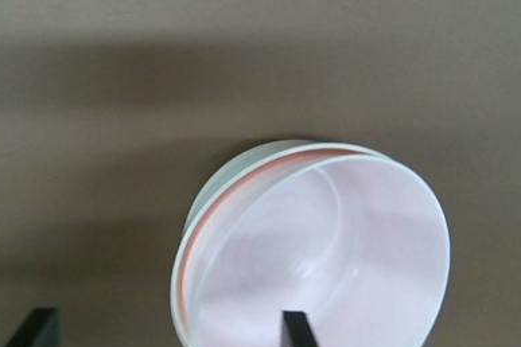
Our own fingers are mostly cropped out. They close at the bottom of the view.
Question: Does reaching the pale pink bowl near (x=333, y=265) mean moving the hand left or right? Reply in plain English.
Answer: To reach the pale pink bowl near (x=333, y=265), the hand has to go right.

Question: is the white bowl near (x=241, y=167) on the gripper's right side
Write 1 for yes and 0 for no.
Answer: 1

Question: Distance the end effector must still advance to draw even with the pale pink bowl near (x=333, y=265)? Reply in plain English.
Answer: The forward offset of the pale pink bowl near (x=333, y=265) from the gripper's fingertips along the tool axis is 9.4 cm.

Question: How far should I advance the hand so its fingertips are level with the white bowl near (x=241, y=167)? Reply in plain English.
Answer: The white bowl near (x=241, y=167) lies ahead of the gripper tips, along the gripper axis, by 6.2 cm.

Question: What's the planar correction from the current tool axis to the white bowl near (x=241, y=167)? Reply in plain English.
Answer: The sideways and vertical offset from the gripper's axis to the white bowl near (x=241, y=167) is 2.7 cm to the right and 4.3 cm up.

